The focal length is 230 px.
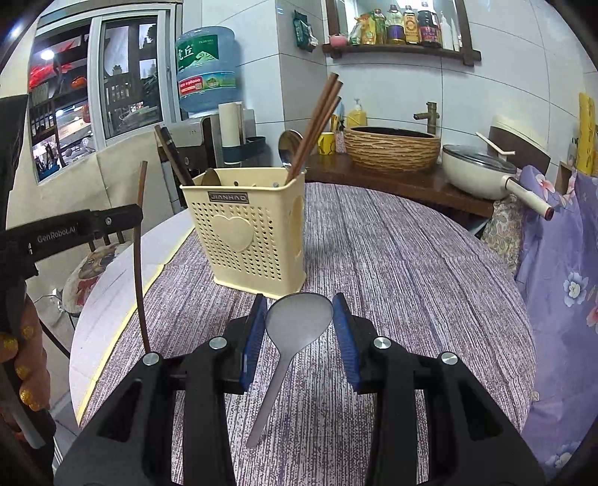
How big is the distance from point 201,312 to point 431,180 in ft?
2.518

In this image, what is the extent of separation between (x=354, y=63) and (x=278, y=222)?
3.659 ft

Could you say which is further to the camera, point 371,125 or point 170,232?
point 371,125

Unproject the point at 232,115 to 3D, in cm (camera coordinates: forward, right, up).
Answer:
(69.2, -23.3, 43.9)

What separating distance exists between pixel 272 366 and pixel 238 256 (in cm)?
13.6

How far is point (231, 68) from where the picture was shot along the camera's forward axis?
71.8 cm

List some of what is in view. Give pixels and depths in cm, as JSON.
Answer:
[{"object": "holder", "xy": [246, 227], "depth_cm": 24.2}, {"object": "table", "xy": [411, 261], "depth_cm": 33.7}, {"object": "lidded pan", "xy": [481, 170], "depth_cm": 47.4}, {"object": "tap", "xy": [431, 117], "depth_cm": 75.5}, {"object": "spoon", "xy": [296, 326], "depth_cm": 11.0}]

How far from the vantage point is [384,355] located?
0.069 m

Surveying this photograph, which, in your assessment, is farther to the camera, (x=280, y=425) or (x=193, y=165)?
(x=193, y=165)

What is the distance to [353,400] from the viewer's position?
174 mm

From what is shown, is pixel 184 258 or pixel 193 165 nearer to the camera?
pixel 184 258

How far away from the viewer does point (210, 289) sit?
0.315 metres

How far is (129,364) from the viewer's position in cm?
19.6

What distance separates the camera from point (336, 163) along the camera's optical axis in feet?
2.894

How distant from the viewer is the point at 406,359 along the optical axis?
0.066 metres

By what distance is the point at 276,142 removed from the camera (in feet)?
2.957

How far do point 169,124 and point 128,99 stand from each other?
0.941 ft

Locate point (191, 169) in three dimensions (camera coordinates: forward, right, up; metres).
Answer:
(0.852, -0.451, 0.301)
